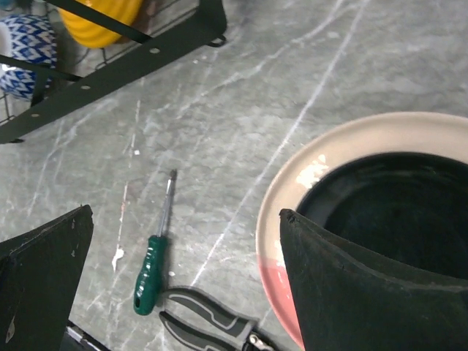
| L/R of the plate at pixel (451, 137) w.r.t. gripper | right |
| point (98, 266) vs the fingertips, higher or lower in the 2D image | lower |
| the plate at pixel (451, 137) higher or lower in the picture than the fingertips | higher |
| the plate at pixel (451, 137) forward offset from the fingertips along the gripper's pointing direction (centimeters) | 7.3 |
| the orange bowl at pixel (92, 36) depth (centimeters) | 34.5 |
